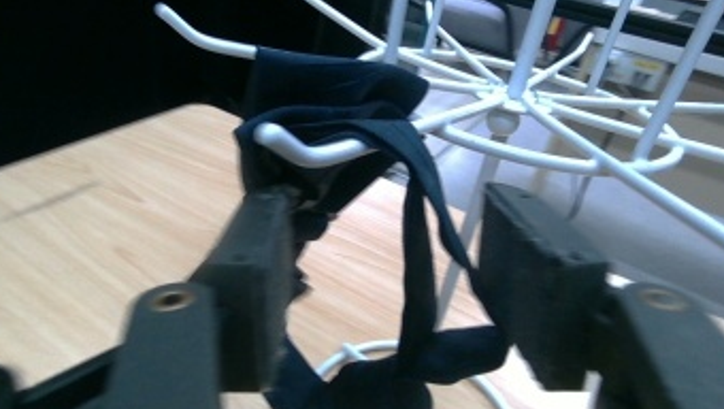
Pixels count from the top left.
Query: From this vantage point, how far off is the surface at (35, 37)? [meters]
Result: Its depth is about 0.956 m.
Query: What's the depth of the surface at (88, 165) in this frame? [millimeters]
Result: The camera is 431 mm from the surface at (88, 165).
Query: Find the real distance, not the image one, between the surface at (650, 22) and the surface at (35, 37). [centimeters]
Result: About 125.4 cm apart.
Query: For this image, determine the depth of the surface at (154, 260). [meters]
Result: 0.342 m from the camera.
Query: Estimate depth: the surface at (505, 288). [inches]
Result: Looks like 3.5 in.
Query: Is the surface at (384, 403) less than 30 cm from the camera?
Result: Yes
